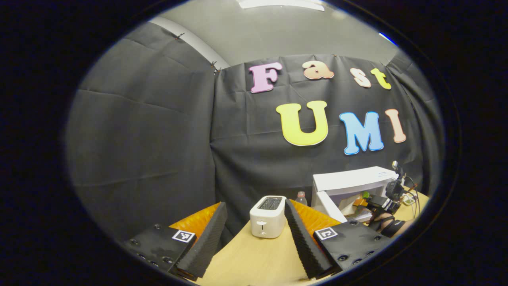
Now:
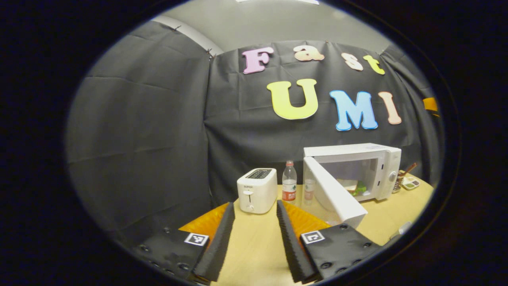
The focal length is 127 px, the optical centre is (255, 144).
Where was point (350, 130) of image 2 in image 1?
[358, 153]
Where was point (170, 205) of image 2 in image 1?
hidden
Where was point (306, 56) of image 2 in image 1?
[316, 73]
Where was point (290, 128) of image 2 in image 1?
[299, 153]
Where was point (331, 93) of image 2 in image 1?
[340, 115]
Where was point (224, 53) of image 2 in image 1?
[230, 68]
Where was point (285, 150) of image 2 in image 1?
[294, 176]
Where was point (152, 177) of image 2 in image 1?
[159, 203]
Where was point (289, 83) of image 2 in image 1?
[299, 106]
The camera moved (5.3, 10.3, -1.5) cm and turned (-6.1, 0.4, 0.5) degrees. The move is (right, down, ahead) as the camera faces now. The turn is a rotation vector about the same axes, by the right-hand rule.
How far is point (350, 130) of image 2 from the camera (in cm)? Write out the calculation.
In image 1: (358, 153)
Lens distortion: too large to triangulate
Estimated depth ≈ 69.4 cm
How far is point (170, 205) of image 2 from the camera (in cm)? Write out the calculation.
In image 1: hidden, so can't triangulate
Estimated depth ≈ 53.5 cm
